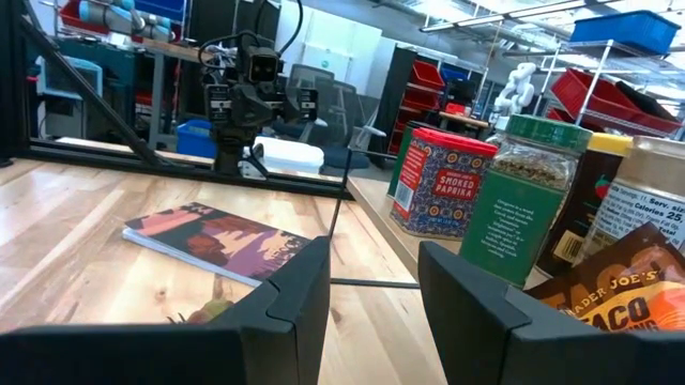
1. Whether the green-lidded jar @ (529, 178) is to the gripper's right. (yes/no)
Yes
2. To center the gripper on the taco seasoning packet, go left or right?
Right
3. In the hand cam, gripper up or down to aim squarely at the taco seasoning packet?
Down
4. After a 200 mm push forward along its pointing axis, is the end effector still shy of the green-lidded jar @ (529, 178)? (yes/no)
No
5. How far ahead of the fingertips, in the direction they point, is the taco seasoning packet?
54 mm
